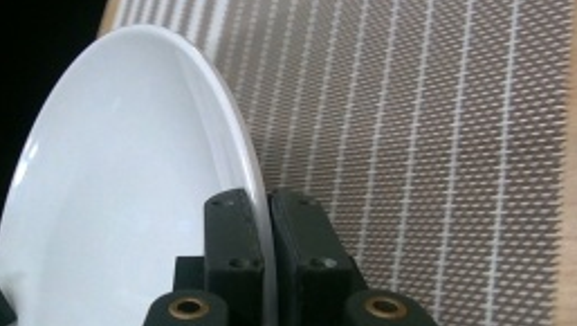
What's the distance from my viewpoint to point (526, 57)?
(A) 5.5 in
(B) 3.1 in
(A)

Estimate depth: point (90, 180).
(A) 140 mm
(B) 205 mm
(B)

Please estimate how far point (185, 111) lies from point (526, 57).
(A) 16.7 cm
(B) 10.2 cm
(B)

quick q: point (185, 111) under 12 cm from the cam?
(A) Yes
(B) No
(B)

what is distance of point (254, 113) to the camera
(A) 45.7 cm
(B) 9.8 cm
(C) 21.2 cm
(C)

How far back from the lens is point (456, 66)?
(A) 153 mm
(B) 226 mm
(A)

